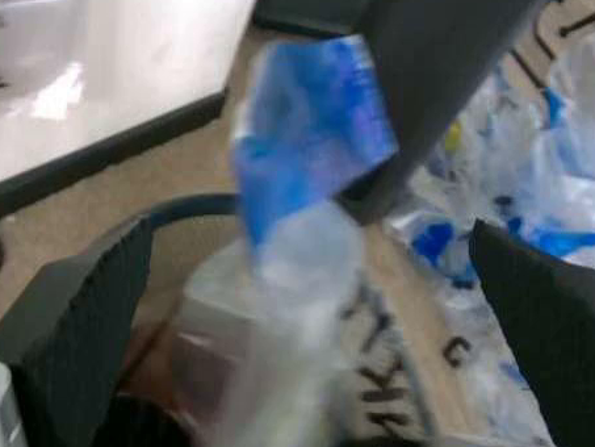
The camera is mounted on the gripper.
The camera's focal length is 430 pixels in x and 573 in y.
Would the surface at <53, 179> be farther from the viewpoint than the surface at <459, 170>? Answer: No.
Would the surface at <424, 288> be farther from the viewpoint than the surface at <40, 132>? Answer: Yes.
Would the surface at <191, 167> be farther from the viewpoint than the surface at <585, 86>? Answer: No.
